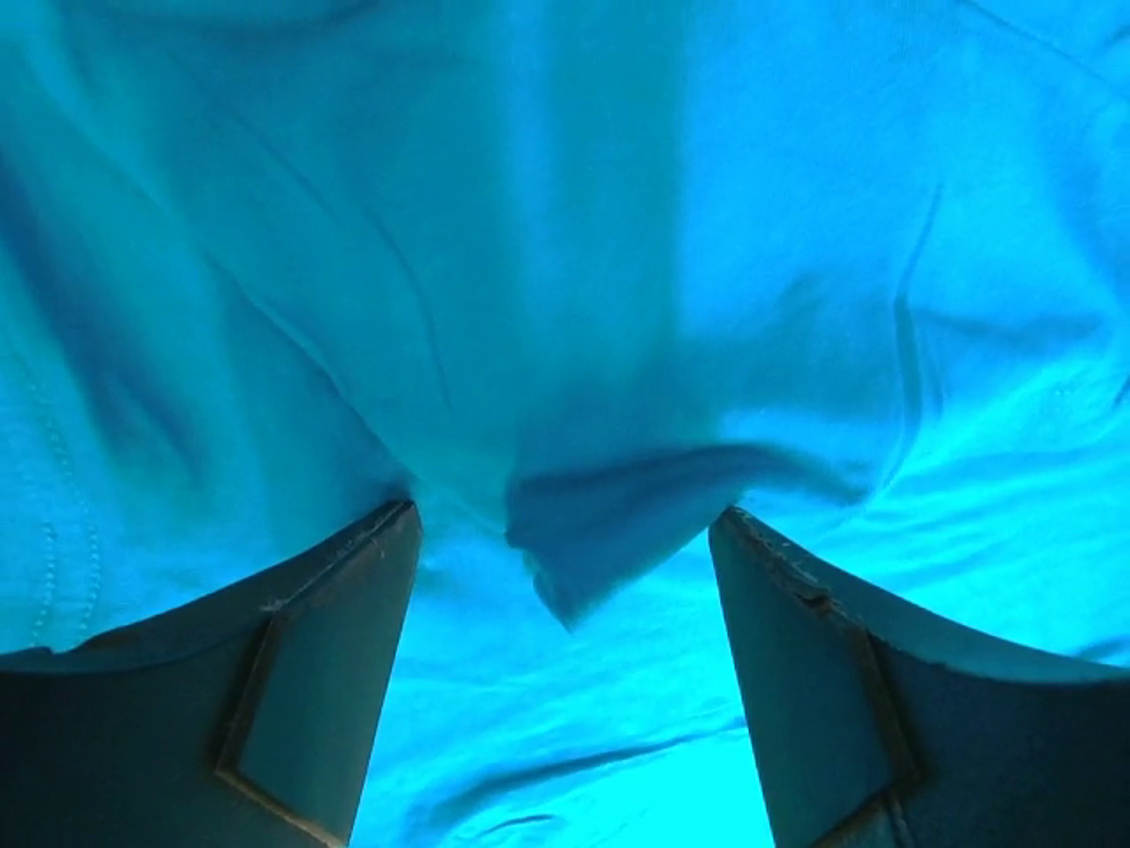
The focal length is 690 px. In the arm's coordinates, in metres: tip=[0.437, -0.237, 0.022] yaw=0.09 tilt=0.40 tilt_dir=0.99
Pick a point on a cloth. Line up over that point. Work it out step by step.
Cloth: pixel (583, 274)
Spot straight below the gripper: (556, 514)
Offset right in the image: about 0.006 m
Offset up in the image: about 0.052 m
Image right, in the arm's axes = (cos(yaw), sin(yaw)) = (cos(0.09), sin(0.09)) = (0.996, 0.090)
Image up, in the arm's axes = (-sin(yaw), cos(yaw)) = (-0.090, 0.996)
Move = offset right * image right + offset up * image up = 0.006 * (0.996, 0.090) + 0.052 * (-0.090, 0.996) = (0.001, 0.052) m
Target = tip + move = (0.437, -0.237) + (0.001, 0.052) = (0.438, -0.185) m
Distance to move = sqrt(0.001^2 + 0.052^2) = 0.052 m
Already lined up (within 0.02 m)? 0.052 >= 0.02, so no
